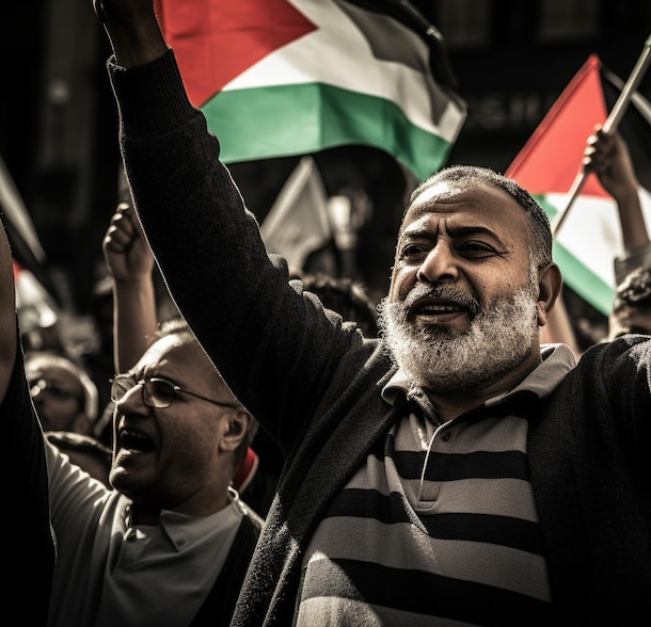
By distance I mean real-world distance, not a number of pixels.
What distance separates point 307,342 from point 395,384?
20 centimetres

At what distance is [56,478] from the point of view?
2613 millimetres

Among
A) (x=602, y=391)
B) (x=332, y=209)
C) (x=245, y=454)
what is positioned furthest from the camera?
(x=332, y=209)

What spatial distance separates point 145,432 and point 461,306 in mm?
928

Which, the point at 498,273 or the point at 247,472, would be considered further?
the point at 247,472

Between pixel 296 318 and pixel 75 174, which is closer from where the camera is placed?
pixel 296 318

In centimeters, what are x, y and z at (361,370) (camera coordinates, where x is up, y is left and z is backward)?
(-12, -8, -217)

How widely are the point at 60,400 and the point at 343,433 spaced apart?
231cm

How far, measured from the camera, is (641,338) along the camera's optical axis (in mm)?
2023

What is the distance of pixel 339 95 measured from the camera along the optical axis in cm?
388

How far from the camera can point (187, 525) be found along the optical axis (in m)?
2.49

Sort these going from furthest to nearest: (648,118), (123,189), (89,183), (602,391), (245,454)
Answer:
1. (89,183)
2. (648,118)
3. (123,189)
4. (245,454)
5. (602,391)

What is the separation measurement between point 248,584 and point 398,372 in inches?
20.7

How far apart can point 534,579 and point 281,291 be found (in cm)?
75

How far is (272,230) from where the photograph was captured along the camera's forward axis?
18.5 ft

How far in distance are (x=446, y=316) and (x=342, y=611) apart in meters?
0.61

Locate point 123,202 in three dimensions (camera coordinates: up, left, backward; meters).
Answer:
(0.38, 0.68, -3.49)

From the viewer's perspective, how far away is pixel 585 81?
14.8ft

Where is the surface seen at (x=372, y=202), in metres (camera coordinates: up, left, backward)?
(1.82, -0.77, -16.82)

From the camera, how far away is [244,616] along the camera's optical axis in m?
1.93

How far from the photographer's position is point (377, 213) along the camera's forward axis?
54.8 feet

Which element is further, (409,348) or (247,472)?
(247,472)

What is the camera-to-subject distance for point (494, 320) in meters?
2.02
